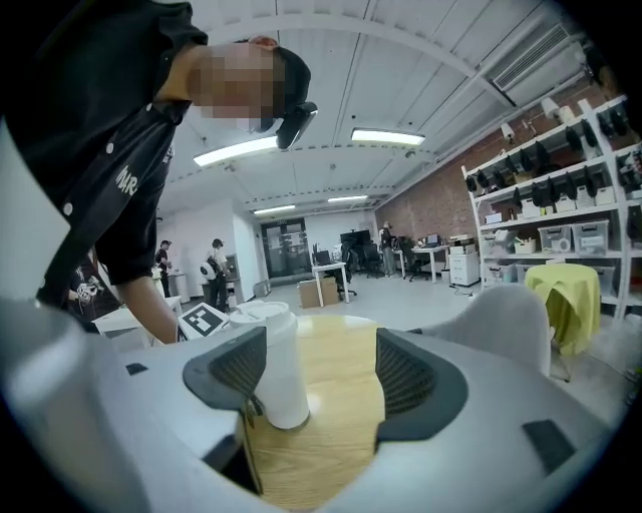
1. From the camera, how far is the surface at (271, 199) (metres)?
4.46 metres
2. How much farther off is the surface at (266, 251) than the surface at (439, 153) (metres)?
2.74 metres
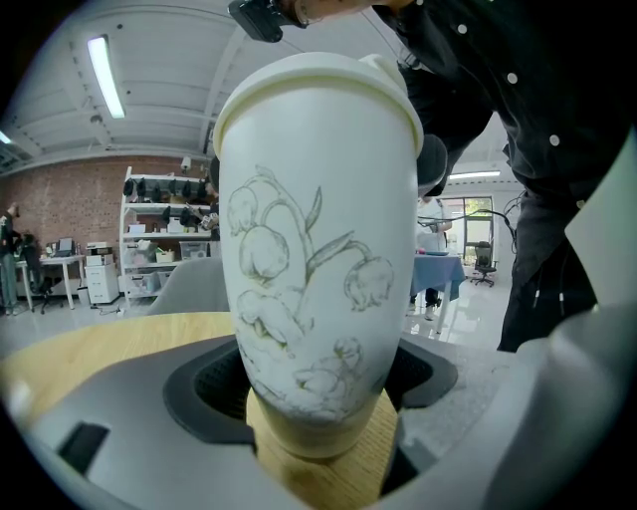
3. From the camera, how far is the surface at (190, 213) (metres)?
1.85 metres
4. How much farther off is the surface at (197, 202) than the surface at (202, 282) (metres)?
1.43 metres
